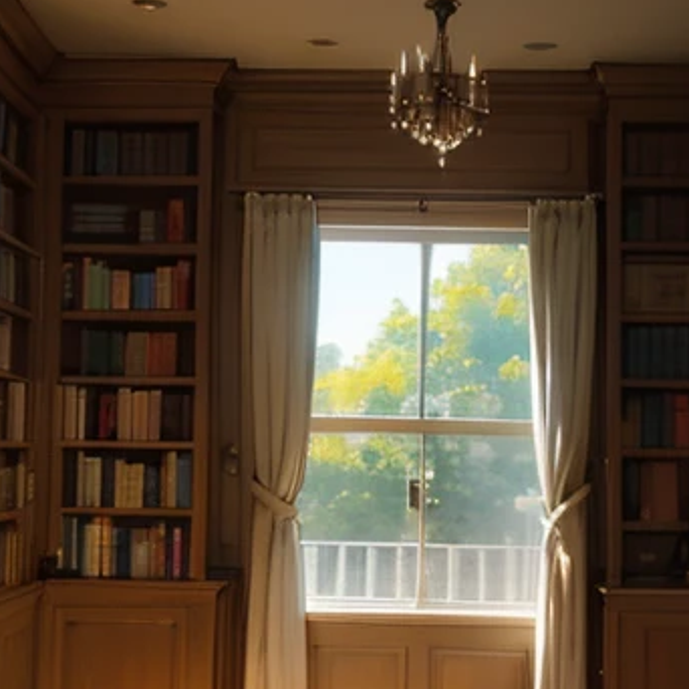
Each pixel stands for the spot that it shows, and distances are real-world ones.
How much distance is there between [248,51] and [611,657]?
306 centimetres

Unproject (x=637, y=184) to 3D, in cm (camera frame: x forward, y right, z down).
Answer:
(566, 129, -70)

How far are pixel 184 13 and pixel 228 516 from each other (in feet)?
7.28

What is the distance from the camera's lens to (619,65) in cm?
567

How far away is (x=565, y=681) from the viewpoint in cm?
544

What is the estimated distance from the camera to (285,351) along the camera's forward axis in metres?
5.66

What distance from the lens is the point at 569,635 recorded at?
548 cm

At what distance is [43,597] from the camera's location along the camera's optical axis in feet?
17.8

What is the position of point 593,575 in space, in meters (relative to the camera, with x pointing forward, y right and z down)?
(5.67, 1.12, 1.04)

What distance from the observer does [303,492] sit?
5.86m

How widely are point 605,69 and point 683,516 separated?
2011 millimetres

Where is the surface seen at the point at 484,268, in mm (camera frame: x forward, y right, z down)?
(5929, 650, -348)

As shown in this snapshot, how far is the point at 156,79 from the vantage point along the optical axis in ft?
18.5

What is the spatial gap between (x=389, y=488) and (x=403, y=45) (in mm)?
1976

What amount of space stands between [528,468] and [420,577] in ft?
2.33

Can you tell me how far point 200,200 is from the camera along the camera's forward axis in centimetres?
560

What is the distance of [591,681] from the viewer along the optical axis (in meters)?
5.59

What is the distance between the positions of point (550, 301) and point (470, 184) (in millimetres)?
645
